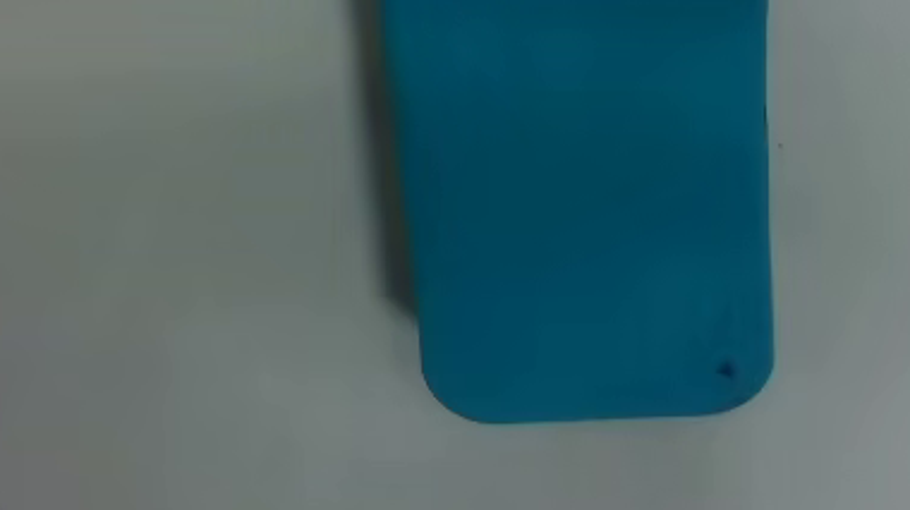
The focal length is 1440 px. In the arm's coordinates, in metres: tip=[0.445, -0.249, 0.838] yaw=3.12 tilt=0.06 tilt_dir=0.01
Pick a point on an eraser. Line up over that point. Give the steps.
Eraser: pixel (561, 13)
Spot straight below the gripper: (601, 117)
Offset right in the image ≈ -0.005 m
Offset up in the image ≈ 0.015 m
Image right, in the arm's axes = (cos(yaw), sin(yaw)) = (cos(3.12), sin(3.12)) = (-1.000, 0.022)
Image up, in the arm's axes = (-sin(yaw), cos(yaw)) = (-0.022, -1.000)
Move = offset right · image right + offset up · image up = -0.005 · (-1.000, 0.022) + 0.015 · (-0.022, -1.000) = (0.005, -0.015) m
Target = tip + move = (0.445, -0.249) + (0.005, -0.015) = (0.450, -0.264) m
Distance to move = √(0.005² + (-0.015)²) = 0.016 m
Lined up to begin with (within 0.02 m)? 0.016 < 0.02, so yes
